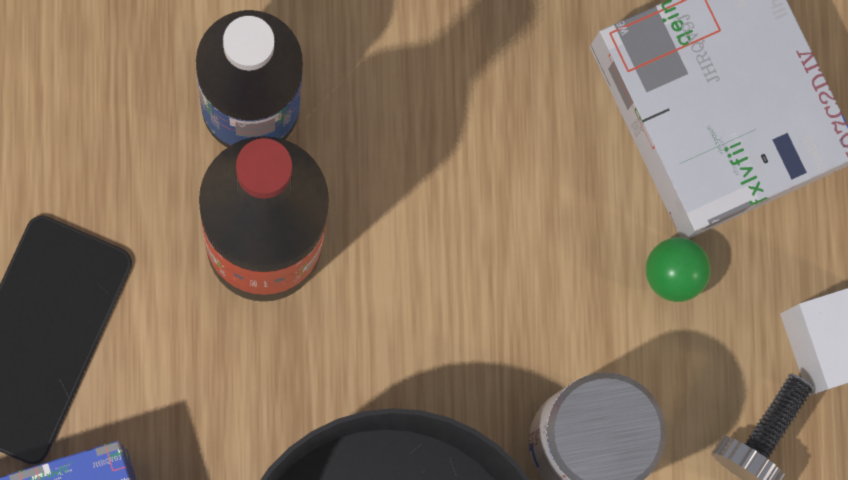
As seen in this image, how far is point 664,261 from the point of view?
155.2 cm

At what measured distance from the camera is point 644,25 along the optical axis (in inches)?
61.53

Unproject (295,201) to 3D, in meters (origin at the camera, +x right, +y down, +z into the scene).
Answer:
(-0.073, -0.022, 1.349)

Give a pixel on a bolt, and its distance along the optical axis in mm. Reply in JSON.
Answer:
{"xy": [764, 435], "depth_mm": 1549}

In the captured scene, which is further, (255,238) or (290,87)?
(290,87)

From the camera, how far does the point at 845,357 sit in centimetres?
153.2

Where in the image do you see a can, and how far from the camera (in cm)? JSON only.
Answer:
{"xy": [598, 431], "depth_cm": 146.2}

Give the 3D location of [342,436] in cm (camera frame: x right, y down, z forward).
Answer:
(-5.3, 12.8, 155.3)

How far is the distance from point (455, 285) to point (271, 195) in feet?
1.04

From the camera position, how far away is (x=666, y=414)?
5.174 feet

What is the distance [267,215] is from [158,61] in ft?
0.93

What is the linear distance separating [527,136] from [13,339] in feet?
1.20

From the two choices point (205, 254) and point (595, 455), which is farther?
point (205, 254)

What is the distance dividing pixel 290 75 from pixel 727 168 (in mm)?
304

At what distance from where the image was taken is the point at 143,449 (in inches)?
61.05

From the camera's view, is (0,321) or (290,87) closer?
(290,87)

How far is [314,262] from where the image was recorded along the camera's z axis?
1.51m

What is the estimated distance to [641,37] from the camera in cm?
156.1

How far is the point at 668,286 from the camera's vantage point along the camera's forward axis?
1.55 meters
